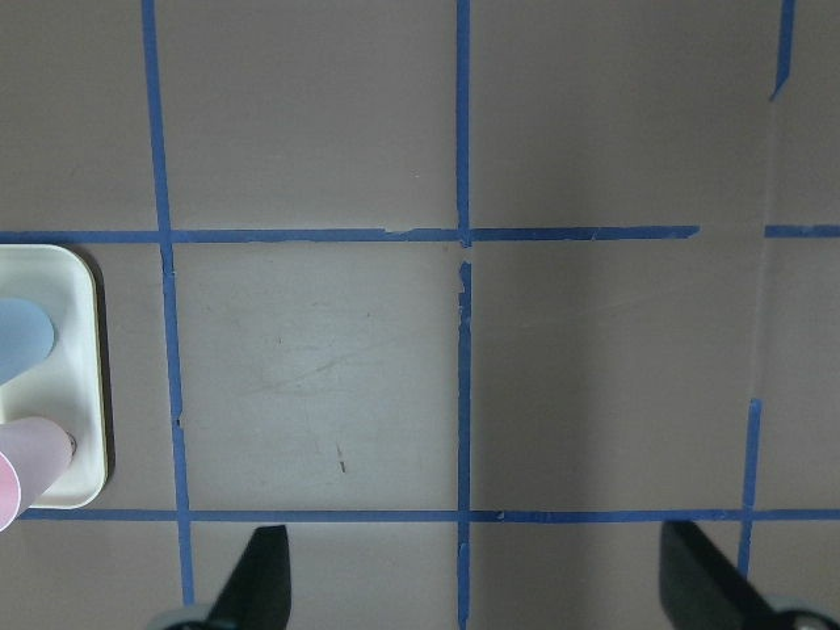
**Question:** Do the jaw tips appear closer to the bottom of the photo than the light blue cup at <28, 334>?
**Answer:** Yes.

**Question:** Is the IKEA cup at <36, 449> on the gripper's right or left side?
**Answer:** left

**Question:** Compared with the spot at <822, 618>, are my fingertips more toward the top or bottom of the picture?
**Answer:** Top.

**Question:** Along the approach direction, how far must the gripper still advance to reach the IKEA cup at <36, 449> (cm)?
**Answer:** 29.6

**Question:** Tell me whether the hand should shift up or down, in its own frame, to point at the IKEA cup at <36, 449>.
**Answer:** down

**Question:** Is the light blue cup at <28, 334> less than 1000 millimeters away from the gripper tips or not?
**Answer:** Yes.

